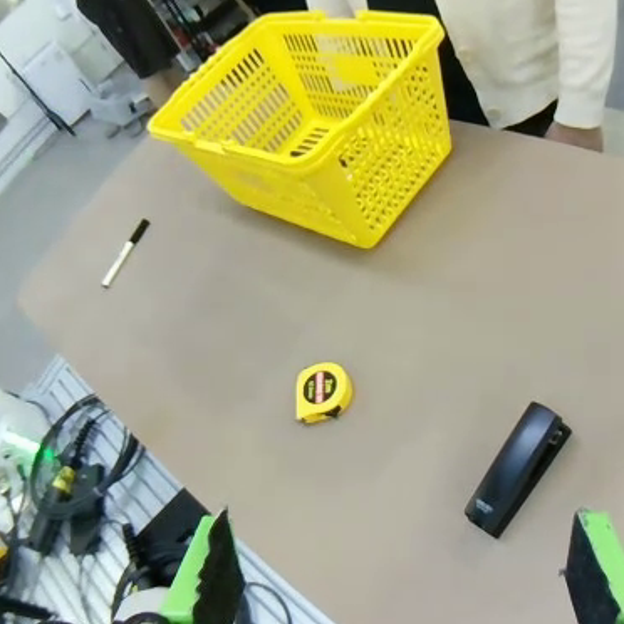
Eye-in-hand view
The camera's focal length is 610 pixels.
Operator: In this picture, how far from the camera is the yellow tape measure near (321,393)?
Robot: 62.9 cm
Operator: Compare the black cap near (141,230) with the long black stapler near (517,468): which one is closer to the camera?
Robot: The long black stapler
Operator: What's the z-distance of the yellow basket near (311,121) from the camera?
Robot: 91.0 cm
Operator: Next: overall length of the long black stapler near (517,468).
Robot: 11.4 cm
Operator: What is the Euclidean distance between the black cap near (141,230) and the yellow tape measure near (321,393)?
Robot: 53.2 cm
